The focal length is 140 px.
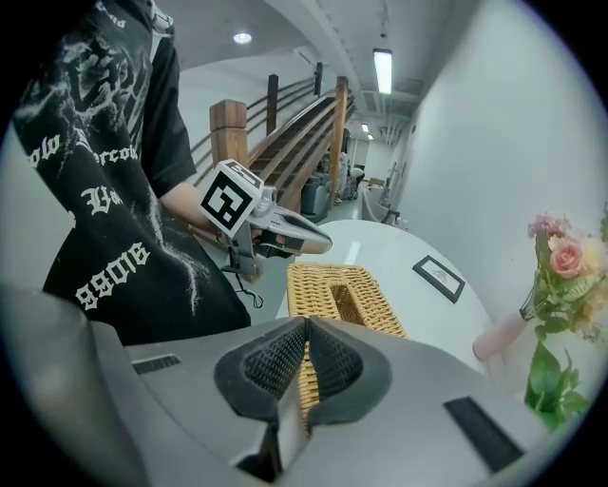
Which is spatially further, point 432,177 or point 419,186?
point 419,186

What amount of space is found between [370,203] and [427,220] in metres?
0.483

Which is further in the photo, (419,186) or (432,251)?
(419,186)

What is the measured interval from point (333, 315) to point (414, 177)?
2.248 metres

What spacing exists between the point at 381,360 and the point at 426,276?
0.412 meters

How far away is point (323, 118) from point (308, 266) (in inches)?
94.70

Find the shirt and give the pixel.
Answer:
(110,205)

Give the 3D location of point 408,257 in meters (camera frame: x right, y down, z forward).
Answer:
(0.322, 0.035, 0.415)

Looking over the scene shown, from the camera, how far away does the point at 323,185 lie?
2092 mm

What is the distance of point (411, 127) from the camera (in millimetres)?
2165

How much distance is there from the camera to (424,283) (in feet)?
1.055

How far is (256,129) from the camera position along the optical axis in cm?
235.2

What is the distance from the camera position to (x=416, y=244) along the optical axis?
0.480 m

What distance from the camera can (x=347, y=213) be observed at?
9.470 ft

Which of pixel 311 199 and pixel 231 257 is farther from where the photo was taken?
pixel 311 199

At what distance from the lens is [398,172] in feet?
9.808

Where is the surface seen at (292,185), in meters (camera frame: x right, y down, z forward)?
(-0.193, -0.710, 1.611)

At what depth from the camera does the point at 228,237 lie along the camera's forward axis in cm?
18.0
